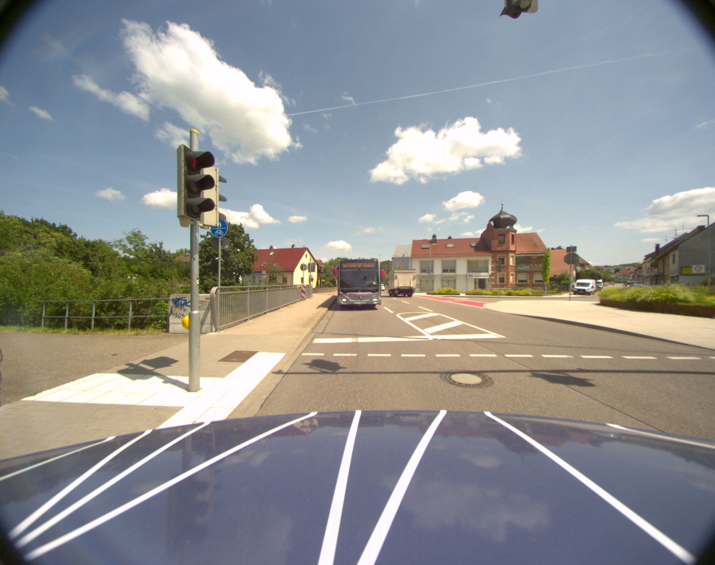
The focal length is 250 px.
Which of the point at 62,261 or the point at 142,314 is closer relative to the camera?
the point at 142,314

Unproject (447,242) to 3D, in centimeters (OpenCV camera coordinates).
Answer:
(1531, -734, 4363)

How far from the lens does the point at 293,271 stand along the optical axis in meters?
47.5

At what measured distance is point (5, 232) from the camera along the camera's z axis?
73.2 ft

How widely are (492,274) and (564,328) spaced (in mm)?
33597

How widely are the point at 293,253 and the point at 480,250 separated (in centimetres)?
3473

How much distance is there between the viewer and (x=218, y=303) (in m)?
7.59

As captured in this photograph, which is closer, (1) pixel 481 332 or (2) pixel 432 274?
(1) pixel 481 332

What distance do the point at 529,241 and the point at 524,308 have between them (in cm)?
3490

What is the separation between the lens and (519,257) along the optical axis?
4074cm

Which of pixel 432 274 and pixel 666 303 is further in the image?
pixel 432 274

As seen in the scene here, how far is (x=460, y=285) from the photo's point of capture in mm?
40446

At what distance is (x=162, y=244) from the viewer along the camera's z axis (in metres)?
42.8

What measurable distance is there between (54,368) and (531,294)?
124 ft

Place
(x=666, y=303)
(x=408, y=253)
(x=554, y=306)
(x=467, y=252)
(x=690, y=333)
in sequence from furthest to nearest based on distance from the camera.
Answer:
(x=408, y=253), (x=467, y=252), (x=554, y=306), (x=666, y=303), (x=690, y=333)

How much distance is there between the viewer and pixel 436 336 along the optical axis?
25.4 ft

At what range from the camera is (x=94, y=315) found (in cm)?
951

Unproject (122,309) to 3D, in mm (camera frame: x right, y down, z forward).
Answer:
(-8646, 866, 9190)

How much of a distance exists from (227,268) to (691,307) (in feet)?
142

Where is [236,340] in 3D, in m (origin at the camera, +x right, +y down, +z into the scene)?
(-3.32, 1.50, 6.81)

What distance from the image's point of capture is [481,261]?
1605 inches

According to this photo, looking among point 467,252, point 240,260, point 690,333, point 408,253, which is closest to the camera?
point 690,333

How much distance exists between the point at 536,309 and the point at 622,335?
742 cm
